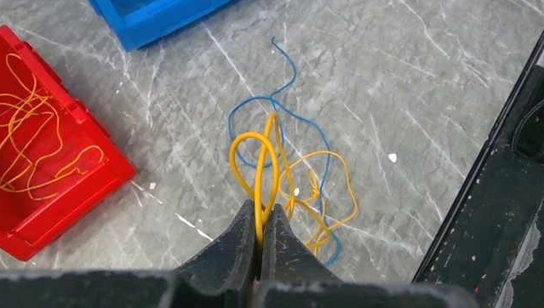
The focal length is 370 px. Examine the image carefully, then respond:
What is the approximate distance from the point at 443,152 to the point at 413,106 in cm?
6.0

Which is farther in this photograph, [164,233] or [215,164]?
[215,164]

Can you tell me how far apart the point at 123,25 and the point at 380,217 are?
31.9 cm

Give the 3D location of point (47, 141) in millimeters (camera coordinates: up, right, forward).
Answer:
(12, -230, 380)

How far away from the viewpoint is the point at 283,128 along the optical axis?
15.38 inches

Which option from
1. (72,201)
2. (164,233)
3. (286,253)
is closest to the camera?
(286,253)

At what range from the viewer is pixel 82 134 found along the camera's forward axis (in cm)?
38.2

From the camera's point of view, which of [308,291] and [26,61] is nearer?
[308,291]

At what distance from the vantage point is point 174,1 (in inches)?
15.48

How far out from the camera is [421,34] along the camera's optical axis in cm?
44.0

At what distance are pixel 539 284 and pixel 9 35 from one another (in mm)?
533

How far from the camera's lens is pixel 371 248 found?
1.110 ft

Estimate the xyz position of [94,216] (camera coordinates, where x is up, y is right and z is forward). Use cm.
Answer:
(-6.0, -17.0, 35.4)

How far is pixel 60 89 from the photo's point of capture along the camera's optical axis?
1.049ft

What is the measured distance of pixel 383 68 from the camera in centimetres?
42.0

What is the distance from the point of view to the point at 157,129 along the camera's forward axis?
39.2 centimetres

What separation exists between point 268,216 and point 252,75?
0.315 metres

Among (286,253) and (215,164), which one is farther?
(215,164)

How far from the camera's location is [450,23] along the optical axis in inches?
17.58

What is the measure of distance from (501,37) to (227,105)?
1.110 feet

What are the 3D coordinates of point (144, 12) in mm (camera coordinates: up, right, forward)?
(146, -131, 386)

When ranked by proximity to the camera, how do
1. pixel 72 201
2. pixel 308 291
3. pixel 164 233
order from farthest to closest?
pixel 164 233 > pixel 72 201 > pixel 308 291

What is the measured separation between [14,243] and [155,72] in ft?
0.718
